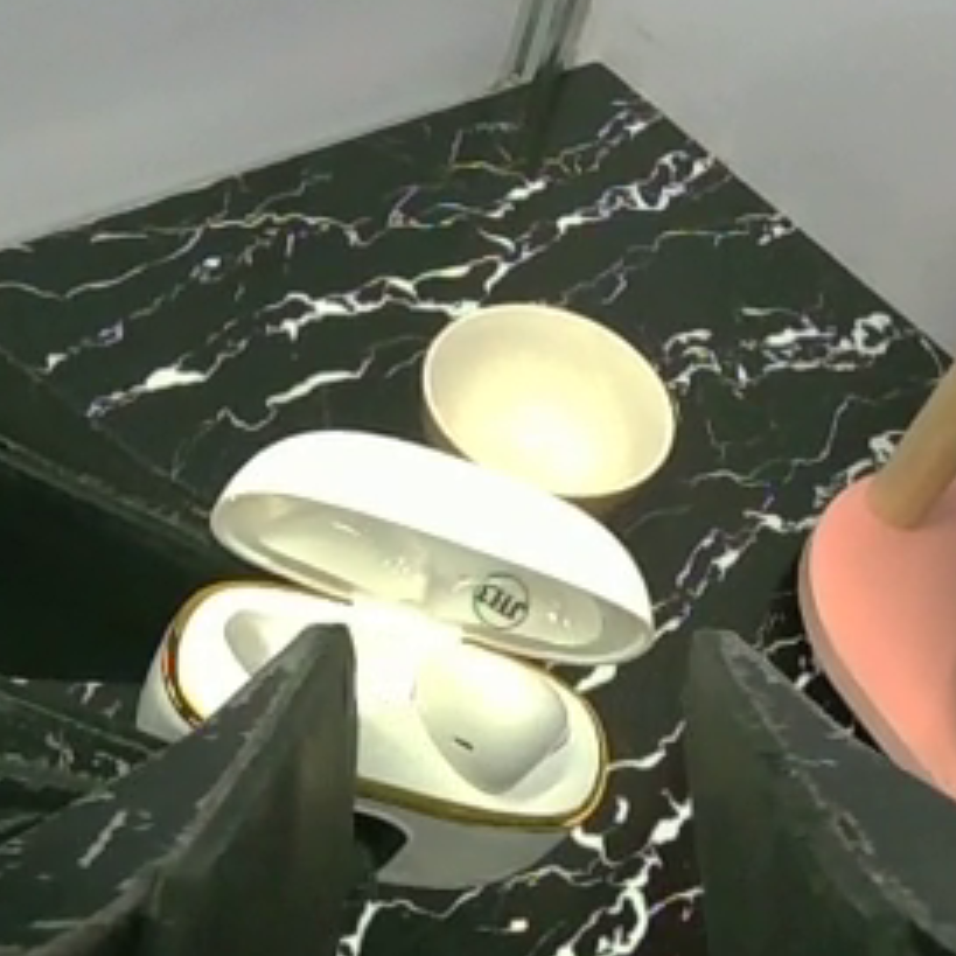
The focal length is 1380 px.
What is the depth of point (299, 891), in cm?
11.0
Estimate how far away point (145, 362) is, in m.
0.645
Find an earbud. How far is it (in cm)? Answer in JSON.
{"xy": [492, 716], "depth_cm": 15.2}
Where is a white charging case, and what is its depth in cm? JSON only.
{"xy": [407, 548], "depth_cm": 15.4}
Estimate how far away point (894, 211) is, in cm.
79.7
